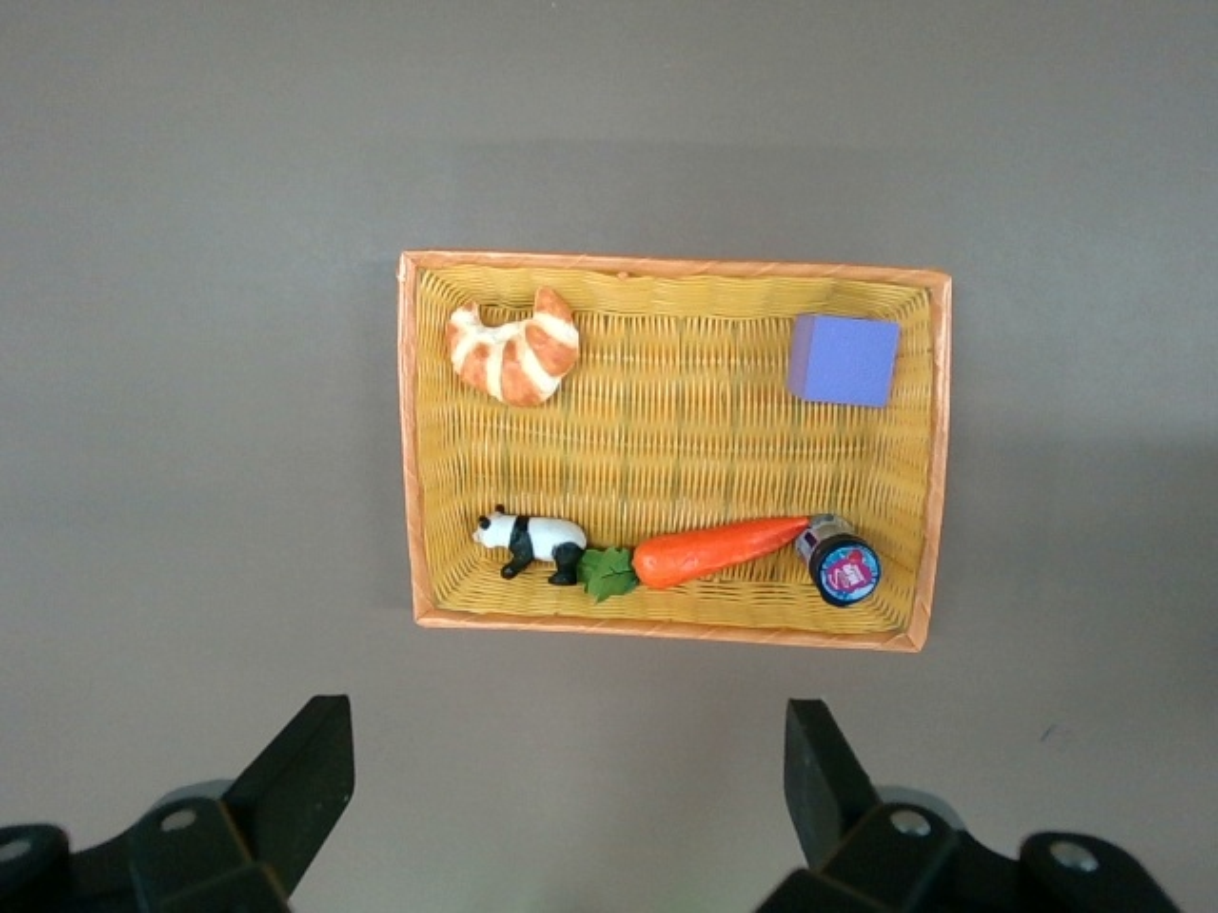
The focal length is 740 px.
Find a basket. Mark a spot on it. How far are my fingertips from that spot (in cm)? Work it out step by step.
Where the fingertips would meet: pixel (568, 743), depth ≈ 16.4 cm
Basket: pixel (674, 428), depth ≈ 60.0 cm
Forward = object depth - fingertip depth = 60.0 - 16.4 = 43.6 cm
Right of the fingertips ≈ 5.9 cm
Down from the fingertips ≈ -9.1 cm
Total distance = sqrt(forward^2 + right^2 + down^2) = sqrt(43.6^2 + 5.9^2 + (-9.1)^2) = 44.9 cm
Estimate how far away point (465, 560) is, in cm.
60.6
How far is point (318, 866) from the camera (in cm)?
68.4
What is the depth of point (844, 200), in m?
0.57
